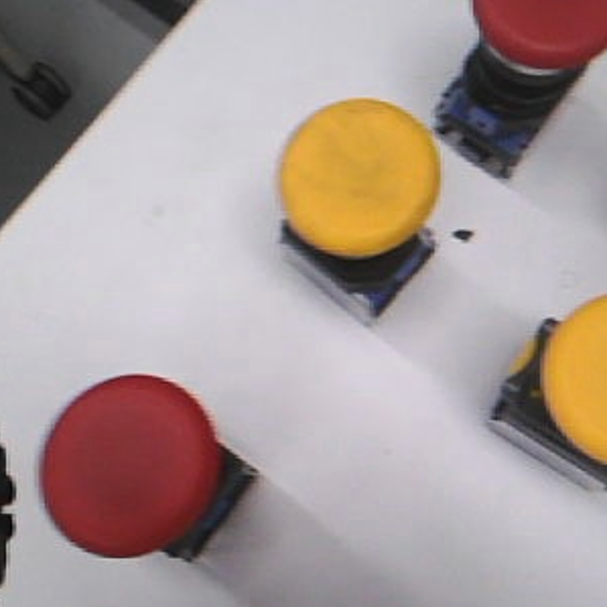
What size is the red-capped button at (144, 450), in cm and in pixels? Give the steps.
Actual size ≈ 4.1 cm
Opposite edges: (63, 532), (195, 400)
Size in pixels = √((195 - 63)² + (532 - 400)²) = 187 px
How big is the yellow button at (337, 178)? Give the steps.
Actual size ≈ 4.2 cm
Opposite edges: (279, 178), (439, 178)
Size in pixels = 439 - 279 = 160 px
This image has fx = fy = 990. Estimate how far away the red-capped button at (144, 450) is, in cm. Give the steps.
Distance = focal length × actual size / size in pixels = 990 × 4.1 / 187 = 21.7 cm
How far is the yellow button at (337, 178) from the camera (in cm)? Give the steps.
Distance = focal length × actual size / size in pixels = 990 × 4.2 / 160 = 26.0 cm
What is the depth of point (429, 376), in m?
0.30
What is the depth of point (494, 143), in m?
0.31
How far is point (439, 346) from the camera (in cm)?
30.5
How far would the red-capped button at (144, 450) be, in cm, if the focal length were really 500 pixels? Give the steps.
Distance = focal length × actual size / size in pixels = 500 × 4.1 / 187 = 11.0 cm
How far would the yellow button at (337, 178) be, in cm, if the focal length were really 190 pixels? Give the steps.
Distance = focal length × actual size / size in pixels = 190 × 4.2 / 160 = 5.0 cm
